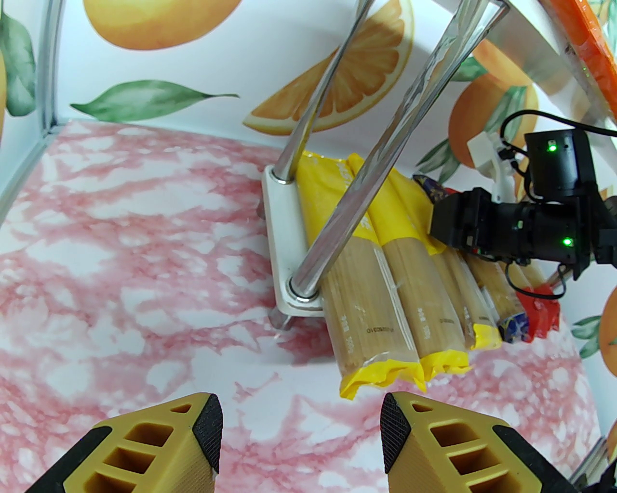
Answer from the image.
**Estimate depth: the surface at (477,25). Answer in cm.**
10cm.

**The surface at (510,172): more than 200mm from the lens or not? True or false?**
True.

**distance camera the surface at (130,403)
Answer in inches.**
9in.

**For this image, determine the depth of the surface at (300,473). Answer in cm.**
23cm.

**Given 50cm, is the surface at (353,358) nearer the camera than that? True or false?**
True.

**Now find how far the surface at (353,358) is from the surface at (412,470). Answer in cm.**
17cm.

